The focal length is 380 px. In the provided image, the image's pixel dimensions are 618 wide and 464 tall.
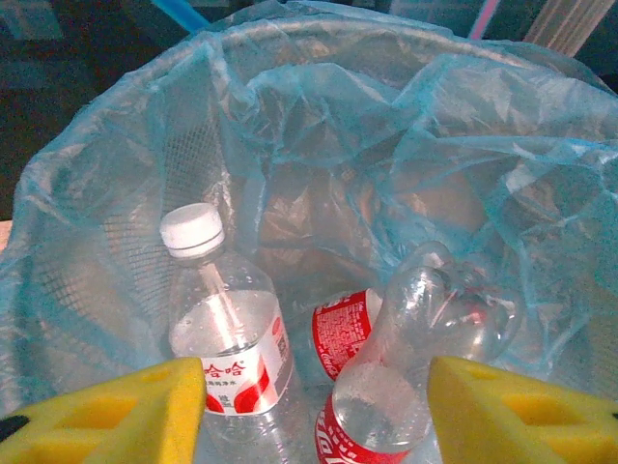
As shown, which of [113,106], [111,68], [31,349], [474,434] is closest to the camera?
[474,434]

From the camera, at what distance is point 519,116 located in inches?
6.63

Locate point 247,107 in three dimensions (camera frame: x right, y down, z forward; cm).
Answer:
(-3.1, -6.4, 18.8)

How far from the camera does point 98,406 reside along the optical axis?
71mm

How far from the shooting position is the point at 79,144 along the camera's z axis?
0.13 metres

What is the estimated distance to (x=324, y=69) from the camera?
0.19m

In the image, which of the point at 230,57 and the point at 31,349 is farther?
the point at 230,57

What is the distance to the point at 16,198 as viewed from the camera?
0.392 feet

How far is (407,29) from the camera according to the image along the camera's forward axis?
0.19m

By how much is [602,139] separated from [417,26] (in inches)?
3.99

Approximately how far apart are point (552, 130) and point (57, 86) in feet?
1.21

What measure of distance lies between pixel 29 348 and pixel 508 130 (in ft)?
0.66

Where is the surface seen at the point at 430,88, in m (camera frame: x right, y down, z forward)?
(0.059, -0.073, 0.186)

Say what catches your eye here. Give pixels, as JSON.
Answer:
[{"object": "red-labelled bottle", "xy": [340, 333]}, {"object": "white-capped bottle", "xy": [227, 359]}]

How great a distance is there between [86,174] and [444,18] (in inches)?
14.01

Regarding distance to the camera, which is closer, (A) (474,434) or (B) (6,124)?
(A) (474,434)

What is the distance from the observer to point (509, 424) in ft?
0.20

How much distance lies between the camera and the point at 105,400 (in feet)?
0.23
